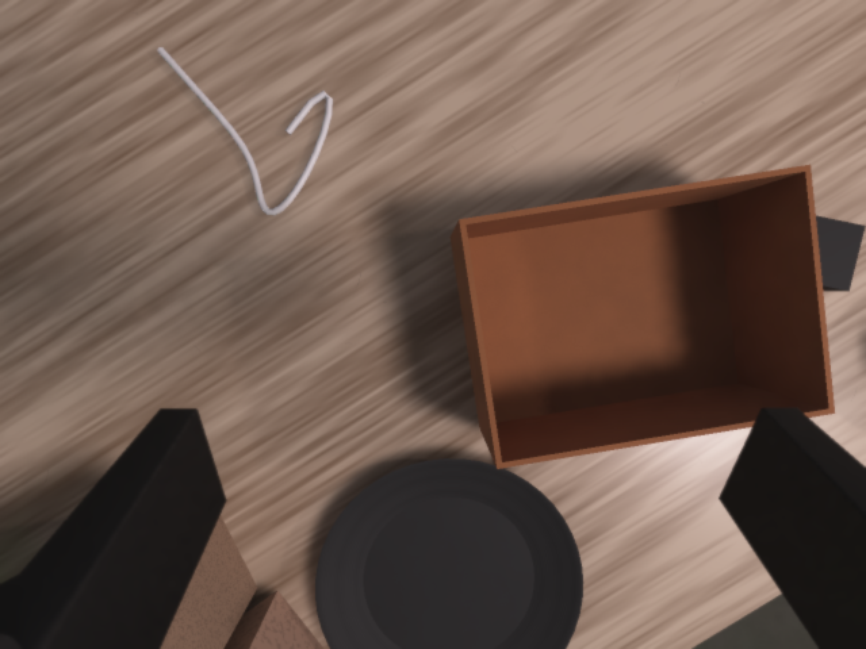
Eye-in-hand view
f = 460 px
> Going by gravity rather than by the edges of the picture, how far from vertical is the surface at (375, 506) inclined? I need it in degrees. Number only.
71
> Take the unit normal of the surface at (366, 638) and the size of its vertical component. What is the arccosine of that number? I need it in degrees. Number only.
18
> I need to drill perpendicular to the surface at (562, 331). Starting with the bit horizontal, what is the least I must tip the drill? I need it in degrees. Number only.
90
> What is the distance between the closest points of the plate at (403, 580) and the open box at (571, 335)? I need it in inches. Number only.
0.6
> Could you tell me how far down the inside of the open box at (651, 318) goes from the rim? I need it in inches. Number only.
2.4
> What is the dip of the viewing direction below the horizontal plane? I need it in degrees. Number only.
86
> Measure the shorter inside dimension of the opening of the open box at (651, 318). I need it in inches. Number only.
4.2
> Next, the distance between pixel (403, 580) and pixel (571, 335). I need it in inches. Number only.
6.8
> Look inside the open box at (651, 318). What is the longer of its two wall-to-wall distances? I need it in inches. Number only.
5.9
